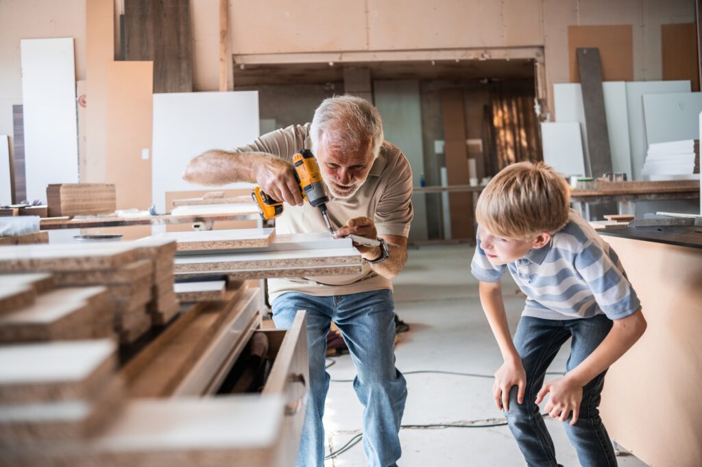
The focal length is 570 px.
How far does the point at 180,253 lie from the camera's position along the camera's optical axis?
1336 mm

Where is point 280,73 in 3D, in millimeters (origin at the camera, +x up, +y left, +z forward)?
(2517, 1116, 8930)

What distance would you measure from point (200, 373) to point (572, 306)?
1.27m

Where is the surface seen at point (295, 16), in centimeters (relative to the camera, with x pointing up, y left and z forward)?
(246, 62, 643)

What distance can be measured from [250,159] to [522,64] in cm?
772

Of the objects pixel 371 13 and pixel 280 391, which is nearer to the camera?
pixel 280 391

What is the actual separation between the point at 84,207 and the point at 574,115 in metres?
5.30

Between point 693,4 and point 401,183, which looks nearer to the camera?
point 401,183

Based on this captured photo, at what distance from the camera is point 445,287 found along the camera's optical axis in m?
6.00

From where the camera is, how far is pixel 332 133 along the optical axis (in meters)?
1.91

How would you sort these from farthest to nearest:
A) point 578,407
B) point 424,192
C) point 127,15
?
point 424,192 > point 127,15 > point 578,407

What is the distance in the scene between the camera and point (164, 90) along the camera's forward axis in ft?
20.4

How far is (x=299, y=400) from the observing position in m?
1.09

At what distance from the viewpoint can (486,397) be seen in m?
2.93

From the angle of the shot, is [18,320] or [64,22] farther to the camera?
[64,22]

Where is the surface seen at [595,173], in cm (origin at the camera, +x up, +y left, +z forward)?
(69, -281, 654)

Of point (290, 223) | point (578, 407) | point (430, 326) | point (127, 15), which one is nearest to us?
point (578, 407)

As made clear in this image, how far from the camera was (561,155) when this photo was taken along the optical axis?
255 inches

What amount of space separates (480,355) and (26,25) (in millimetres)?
6056

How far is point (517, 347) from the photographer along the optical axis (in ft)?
5.88

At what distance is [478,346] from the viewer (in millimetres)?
3840

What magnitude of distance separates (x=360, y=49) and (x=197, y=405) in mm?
6409

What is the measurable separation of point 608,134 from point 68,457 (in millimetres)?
7040
